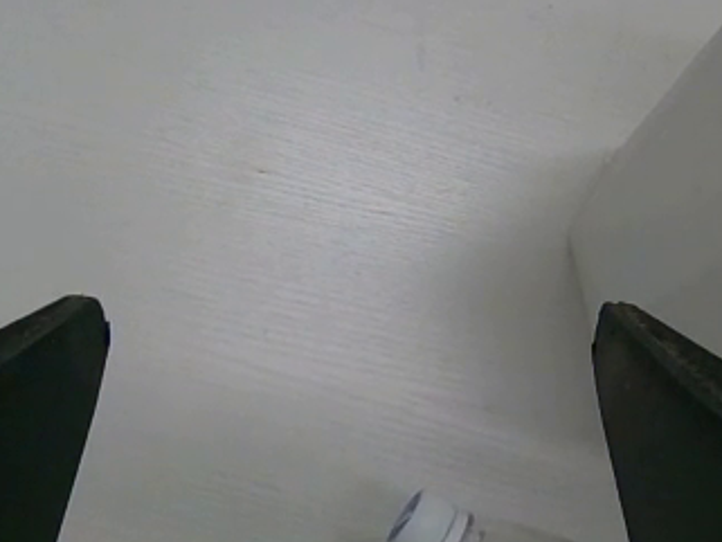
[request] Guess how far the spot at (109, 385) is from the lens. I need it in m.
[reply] 0.450m
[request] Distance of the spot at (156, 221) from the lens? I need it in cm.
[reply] 46.4cm
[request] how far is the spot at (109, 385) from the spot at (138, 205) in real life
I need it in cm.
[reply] 9.3cm
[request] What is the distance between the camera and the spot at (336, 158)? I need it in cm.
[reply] 47.9cm
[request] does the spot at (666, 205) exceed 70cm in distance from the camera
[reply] No
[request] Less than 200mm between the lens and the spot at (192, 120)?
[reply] No
